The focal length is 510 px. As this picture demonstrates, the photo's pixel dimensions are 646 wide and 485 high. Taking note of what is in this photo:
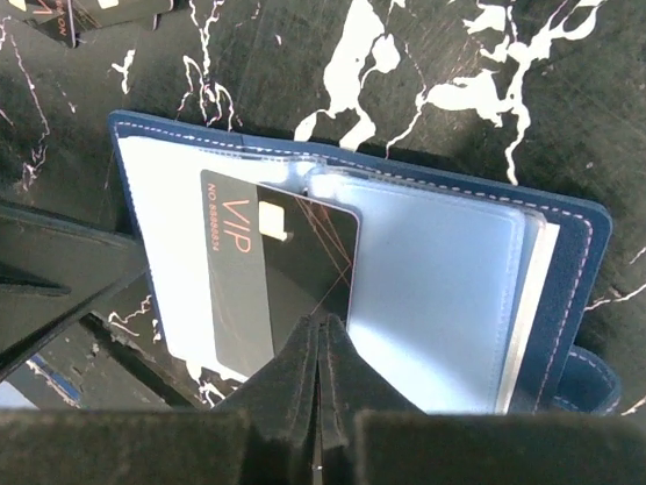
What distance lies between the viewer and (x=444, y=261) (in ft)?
0.42

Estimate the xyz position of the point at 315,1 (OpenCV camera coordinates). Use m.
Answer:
(-0.002, -0.061, 0.129)

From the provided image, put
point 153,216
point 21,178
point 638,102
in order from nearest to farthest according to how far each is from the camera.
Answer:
1. point 638,102
2. point 153,216
3. point 21,178

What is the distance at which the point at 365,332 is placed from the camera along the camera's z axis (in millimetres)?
153

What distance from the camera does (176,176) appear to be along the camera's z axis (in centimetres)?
16.2

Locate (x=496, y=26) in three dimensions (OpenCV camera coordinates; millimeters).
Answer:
(38, -48, 112)

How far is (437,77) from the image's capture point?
0.12m

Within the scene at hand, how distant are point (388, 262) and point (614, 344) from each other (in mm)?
64

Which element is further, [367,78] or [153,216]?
[153,216]

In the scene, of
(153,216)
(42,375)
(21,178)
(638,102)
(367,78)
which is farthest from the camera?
(42,375)

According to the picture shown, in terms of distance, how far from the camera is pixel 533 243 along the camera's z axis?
117mm

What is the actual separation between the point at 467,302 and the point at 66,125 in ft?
0.54

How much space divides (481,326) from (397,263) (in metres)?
0.03

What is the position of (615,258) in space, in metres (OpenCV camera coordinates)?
(0.071, 0.004, 0.122)

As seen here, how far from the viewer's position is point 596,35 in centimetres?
10.4

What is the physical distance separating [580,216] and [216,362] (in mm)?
143

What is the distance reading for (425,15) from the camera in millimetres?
118

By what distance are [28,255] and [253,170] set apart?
3.06 inches

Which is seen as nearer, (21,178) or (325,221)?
(325,221)

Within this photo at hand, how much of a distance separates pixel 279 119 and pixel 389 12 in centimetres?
4.4

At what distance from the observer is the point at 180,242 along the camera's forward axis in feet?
0.58

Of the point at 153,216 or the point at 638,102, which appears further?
the point at 153,216

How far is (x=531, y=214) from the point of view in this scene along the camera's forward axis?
11.5 cm
